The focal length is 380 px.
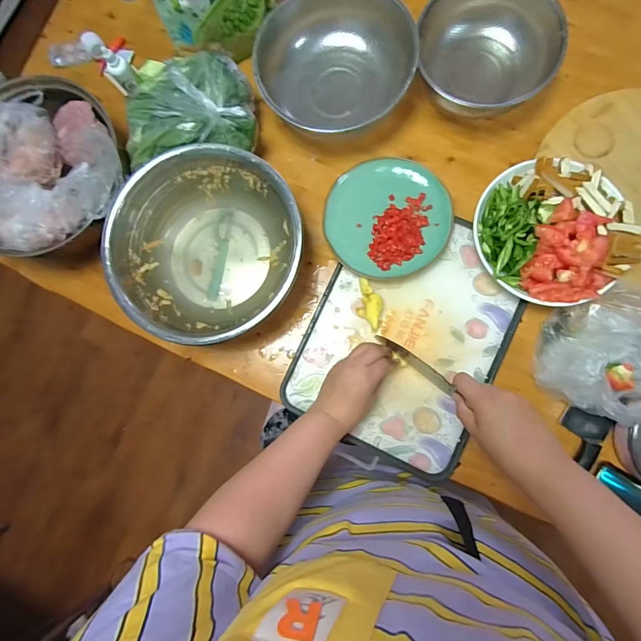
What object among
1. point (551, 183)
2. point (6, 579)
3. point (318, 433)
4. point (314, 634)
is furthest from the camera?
point (6, 579)

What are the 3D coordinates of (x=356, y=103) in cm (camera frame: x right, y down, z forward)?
(6.1, -37.2, 65.7)

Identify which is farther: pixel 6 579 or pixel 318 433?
pixel 6 579

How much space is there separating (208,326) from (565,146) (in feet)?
2.038

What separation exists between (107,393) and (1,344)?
50.8 centimetres

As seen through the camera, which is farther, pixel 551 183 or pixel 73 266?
pixel 73 266

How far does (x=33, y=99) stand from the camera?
2.045 feet

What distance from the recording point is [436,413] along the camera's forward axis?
582 mm

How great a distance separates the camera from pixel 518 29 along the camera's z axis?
58.4cm

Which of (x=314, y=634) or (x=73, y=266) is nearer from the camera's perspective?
(x=314, y=634)

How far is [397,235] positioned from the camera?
0.582 m

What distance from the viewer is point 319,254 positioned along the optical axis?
2.148 ft

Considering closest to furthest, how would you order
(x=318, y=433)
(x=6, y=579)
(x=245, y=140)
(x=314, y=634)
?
(x=314, y=634), (x=318, y=433), (x=245, y=140), (x=6, y=579)

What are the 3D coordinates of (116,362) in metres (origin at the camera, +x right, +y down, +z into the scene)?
(-0.767, 0.157, 1.440)

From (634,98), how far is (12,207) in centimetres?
97.2

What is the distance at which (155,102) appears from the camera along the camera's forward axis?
1.871ft

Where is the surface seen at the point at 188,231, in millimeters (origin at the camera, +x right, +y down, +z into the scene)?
(-217, -147, 630)

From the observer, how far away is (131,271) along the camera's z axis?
58.8 cm

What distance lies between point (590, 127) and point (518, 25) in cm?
19.1

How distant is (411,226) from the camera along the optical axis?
580 millimetres

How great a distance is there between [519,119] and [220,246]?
53.0cm

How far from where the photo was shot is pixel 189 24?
0.595 m

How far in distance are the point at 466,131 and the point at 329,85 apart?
0.807 feet
